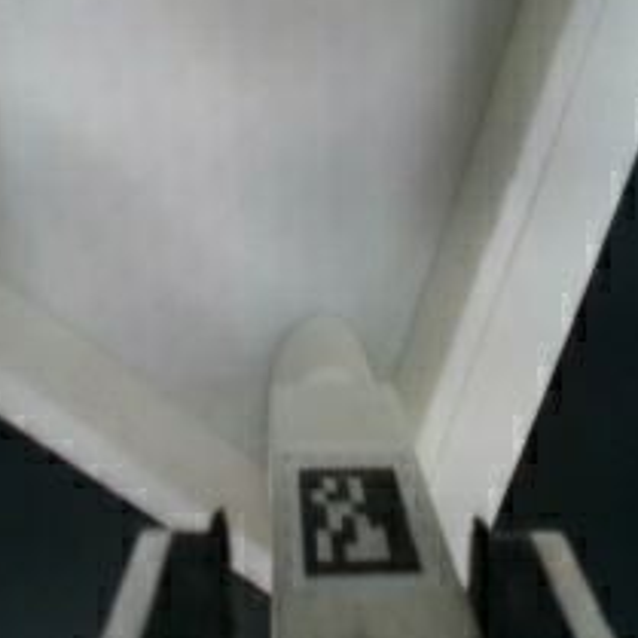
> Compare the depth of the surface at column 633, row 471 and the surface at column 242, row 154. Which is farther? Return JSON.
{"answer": "surface at column 633, row 471"}
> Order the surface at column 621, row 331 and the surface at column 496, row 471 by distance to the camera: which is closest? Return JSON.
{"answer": "surface at column 496, row 471"}
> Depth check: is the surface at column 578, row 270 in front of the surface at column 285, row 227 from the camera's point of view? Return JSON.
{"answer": true}
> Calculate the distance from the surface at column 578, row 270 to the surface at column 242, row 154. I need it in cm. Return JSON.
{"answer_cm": 9.4}
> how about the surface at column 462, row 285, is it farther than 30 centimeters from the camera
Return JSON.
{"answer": false}
